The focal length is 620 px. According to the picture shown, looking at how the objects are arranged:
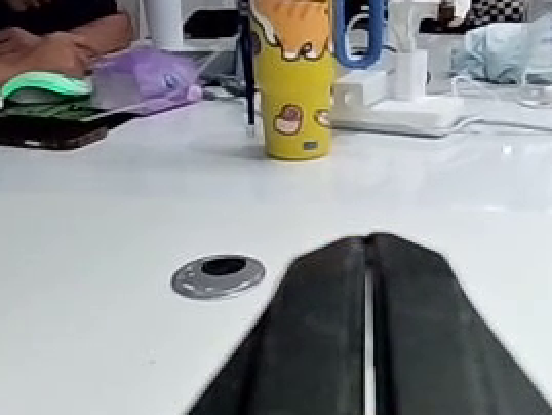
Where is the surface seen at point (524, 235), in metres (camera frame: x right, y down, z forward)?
(0.176, 0.020, 0.425)

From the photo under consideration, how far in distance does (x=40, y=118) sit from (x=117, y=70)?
11.5 cm

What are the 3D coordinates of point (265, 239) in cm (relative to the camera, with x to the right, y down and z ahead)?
(-0.7, 2.3, 44.7)

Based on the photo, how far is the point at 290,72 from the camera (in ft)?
1.985

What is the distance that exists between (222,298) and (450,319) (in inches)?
11.97

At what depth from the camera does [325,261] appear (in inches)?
3.48

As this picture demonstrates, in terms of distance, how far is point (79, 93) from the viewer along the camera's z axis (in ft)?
3.124

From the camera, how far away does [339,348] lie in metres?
0.069

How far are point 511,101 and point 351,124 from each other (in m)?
0.254

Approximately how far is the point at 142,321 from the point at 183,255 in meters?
0.083

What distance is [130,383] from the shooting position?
0.301 meters

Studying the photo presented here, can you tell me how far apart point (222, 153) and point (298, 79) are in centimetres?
12.7

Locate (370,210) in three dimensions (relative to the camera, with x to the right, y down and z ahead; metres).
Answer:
(0.075, 0.002, 0.487)

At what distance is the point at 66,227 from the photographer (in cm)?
49.3

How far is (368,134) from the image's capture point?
2.349 feet

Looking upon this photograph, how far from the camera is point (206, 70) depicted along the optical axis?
108.4cm

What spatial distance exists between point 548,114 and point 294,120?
350 millimetres

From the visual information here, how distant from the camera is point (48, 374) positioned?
1.024 ft
